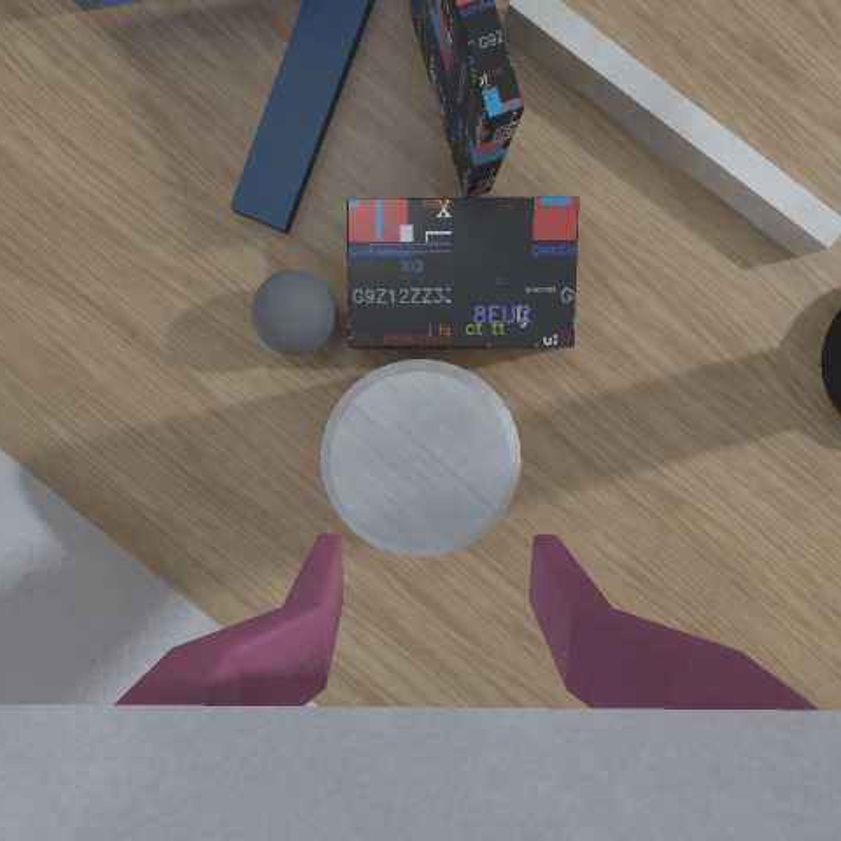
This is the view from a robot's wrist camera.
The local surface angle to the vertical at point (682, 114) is 90 degrees.
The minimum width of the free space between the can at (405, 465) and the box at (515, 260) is 7 mm.
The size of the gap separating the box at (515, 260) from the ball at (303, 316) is 7 mm.
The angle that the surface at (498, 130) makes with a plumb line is 0 degrees.
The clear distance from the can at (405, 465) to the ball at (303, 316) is 31 mm.
